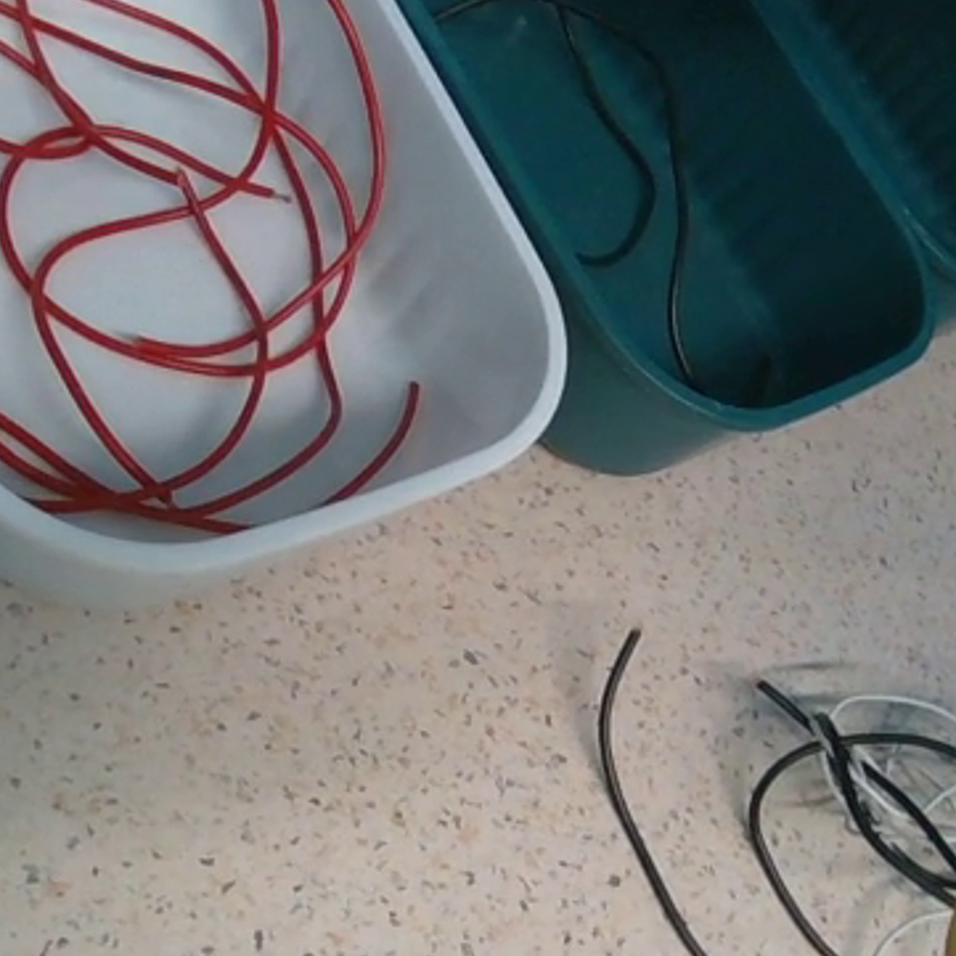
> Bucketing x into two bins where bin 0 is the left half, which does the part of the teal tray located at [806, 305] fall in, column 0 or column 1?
column 1
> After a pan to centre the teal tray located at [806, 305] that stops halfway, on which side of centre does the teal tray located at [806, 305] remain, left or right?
right
